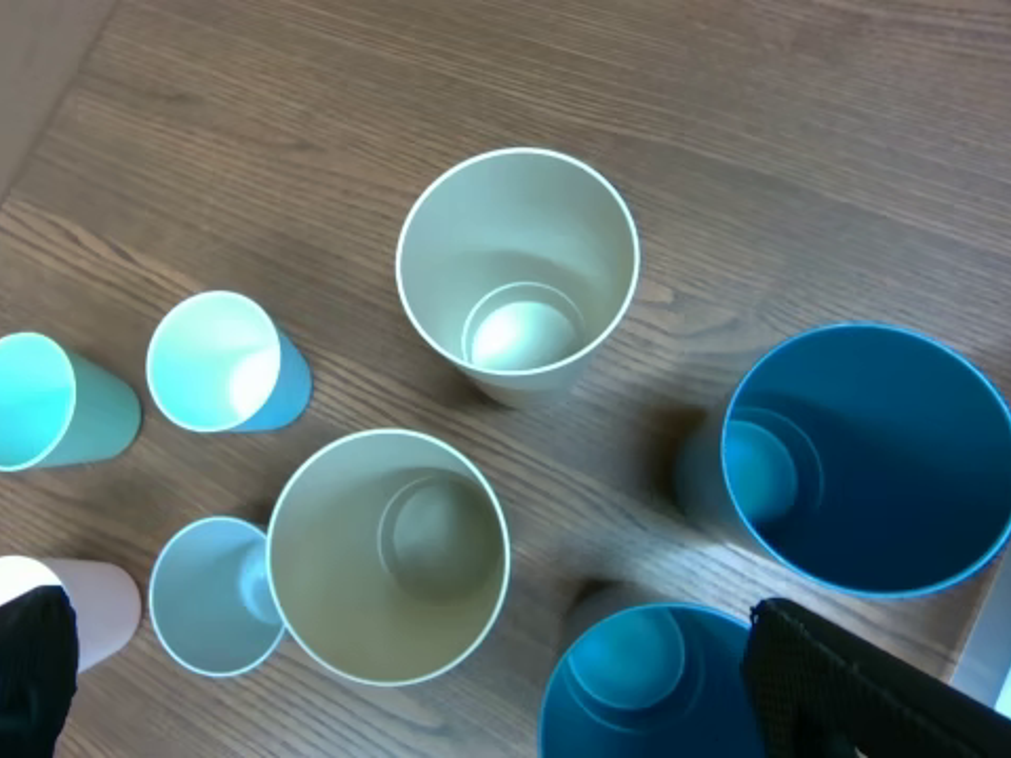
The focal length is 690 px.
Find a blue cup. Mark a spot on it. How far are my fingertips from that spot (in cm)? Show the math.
Where the fingertips would meet: pixel (411, 623), depth ~ 9.5 cm
Blue cup: pixel (47, 411), depth ~ 44.4 cm
Forward = object depth - fingertip depth = 44.4 - 9.5 = 34.9 cm
Right of the fingertips ~ -24.1 cm
Down from the fingertips ~ -1.4 cm
Distance = sqrt(forward**2 + right**2 + down**2) = sqrt(34.9**2 + (-24.1)**2 + (-1.4)**2) = 42.4 cm
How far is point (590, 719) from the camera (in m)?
0.34
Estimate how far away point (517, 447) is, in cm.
40.9
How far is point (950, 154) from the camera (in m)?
0.39
